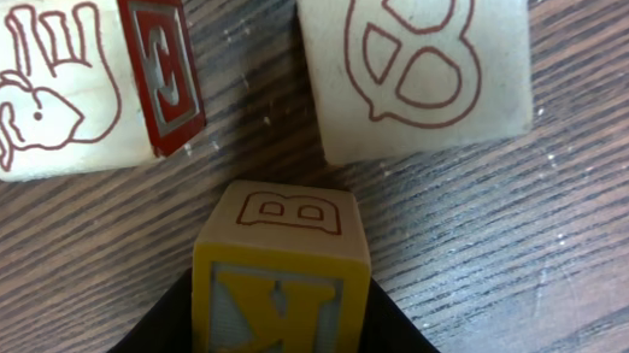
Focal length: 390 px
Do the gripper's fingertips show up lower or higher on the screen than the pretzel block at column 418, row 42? Lower
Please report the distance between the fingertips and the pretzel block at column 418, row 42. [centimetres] Around 6.8 cm
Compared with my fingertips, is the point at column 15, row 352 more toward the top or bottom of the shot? Bottom
